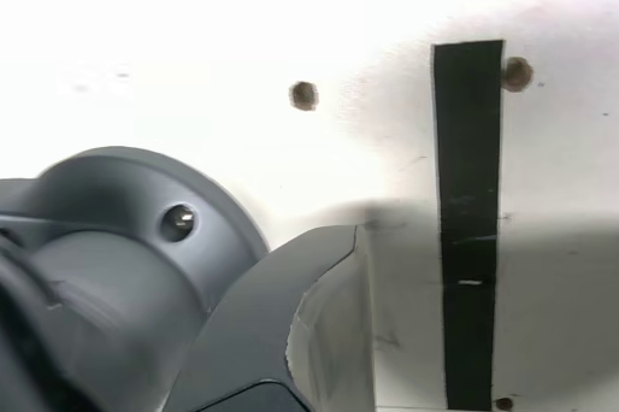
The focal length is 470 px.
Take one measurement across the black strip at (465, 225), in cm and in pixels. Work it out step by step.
True span ≈ 1.9 cm
Opposite edges: (441, 225), (496, 225)
Span in the image = 496 - 441 = 55 px
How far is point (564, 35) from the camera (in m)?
0.127
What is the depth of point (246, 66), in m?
0.145
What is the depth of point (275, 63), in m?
0.143
